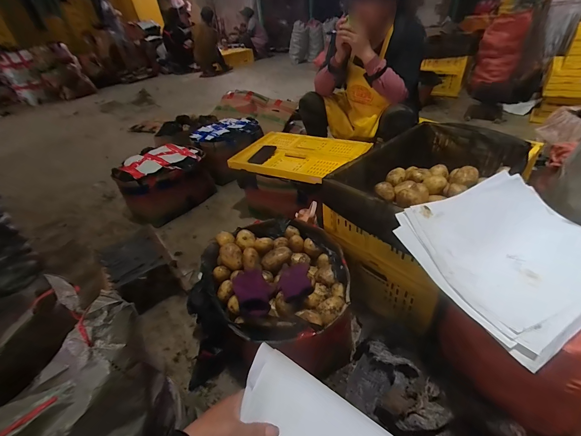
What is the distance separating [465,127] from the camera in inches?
41.89

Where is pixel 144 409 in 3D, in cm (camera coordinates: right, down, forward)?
(-20.1, 26.4, 39.0)

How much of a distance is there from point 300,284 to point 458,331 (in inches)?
15.23

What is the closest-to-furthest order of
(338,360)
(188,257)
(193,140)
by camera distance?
(338,360)
(188,257)
(193,140)

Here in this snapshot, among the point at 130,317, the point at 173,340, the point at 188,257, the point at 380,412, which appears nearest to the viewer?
the point at 130,317

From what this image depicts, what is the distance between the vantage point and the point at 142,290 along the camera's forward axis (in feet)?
3.873

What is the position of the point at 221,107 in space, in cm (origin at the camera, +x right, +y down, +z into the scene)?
(-52.9, -84.4, 217.0)

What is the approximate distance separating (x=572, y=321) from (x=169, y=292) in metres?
1.278

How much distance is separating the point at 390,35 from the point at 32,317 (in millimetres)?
1535

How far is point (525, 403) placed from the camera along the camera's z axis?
1.825 feet

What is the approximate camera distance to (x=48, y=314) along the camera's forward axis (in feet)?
1.470

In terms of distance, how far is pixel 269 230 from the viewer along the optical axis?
966mm

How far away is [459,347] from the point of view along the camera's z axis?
659 mm

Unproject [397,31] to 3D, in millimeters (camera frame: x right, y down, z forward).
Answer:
(494, -862, 1309)

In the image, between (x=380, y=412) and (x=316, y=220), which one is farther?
(x=316, y=220)

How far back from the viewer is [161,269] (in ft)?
3.923

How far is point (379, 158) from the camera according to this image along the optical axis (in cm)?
97.7

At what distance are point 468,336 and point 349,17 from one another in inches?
45.57

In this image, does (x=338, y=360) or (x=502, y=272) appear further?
(x=338, y=360)

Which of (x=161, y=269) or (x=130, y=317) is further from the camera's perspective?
(x=161, y=269)

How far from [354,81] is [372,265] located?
3.397 ft

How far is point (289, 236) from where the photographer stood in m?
0.948

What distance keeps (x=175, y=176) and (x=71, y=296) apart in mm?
1172
